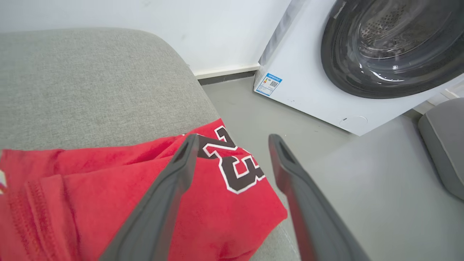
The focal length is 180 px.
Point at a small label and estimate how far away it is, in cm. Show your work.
Location: (268, 83)
Edges: (262, 94), (275, 76)
Apparent size = √((275 − 262)² + (94 − 76)²) = 22 px
Actual size ≈ 9.9 cm
Distance from the camera = focal length × actual size ÷ apparent size = 180 × 9.9 ÷ 22 = 81.0 cm
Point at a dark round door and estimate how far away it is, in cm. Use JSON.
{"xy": [391, 44], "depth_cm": 53.8}
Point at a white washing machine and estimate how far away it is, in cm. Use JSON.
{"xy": [308, 94], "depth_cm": 75.2}
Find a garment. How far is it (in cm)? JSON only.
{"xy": [120, 195], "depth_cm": 12.5}
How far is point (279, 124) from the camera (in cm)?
77.7
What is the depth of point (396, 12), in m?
0.477
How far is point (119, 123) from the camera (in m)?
0.184
